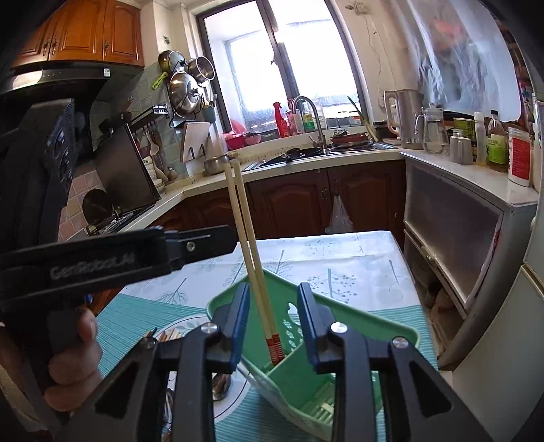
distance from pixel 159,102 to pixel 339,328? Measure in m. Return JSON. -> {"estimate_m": 1.335}
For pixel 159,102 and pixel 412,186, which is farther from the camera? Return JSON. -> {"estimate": "pixel 159,102"}
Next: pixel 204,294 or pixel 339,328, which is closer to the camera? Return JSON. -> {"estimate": "pixel 339,328"}
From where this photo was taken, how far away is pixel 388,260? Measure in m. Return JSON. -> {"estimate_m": 0.330}
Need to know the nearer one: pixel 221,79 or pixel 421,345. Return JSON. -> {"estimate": "pixel 421,345"}
